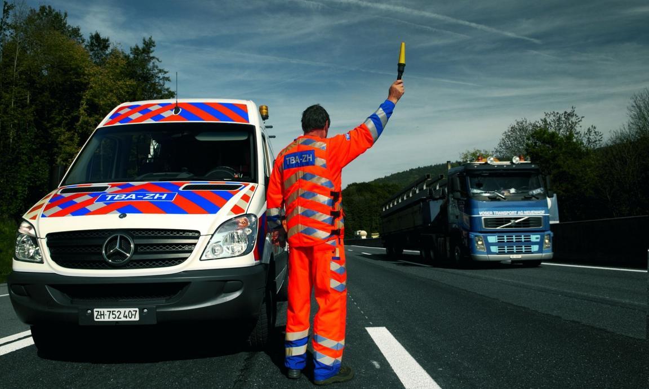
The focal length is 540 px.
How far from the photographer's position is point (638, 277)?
10.7 meters

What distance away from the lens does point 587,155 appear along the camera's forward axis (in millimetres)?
54375

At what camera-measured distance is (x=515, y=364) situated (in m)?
4.11

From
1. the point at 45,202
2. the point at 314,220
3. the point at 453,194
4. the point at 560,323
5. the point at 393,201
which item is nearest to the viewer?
the point at 314,220

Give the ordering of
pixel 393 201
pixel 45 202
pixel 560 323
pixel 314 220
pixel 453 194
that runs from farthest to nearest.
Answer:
pixel 393 201
pixel 453 194
pixel 560 323
pixel 45 202
pixel 314 220

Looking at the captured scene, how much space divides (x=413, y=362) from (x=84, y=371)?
2.47 meters

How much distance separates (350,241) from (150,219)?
2461 inches

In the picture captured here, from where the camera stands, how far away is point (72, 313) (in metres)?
3.94

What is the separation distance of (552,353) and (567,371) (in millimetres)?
581

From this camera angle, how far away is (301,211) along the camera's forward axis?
3.86 meters

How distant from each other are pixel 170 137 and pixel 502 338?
3930 millimetres

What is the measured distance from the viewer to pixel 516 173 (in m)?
14.8

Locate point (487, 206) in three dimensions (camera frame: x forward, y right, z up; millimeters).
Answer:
(14219, 4264, -325)

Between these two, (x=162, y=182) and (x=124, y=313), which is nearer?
(x=124, y=313)

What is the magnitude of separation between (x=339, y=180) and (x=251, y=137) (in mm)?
2033

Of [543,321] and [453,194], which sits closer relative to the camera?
[543,321]

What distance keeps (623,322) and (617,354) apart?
1.69 metres

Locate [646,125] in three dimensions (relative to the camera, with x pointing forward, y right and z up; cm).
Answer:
(3956, 2350, 506)

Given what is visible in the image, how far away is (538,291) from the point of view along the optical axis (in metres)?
8.85

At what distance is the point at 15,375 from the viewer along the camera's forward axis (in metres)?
3.94

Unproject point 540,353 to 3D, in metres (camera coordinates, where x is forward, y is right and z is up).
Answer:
(4.45, 1.77, -1.31)

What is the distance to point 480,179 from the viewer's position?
48.1ft

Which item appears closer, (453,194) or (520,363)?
(520,363)
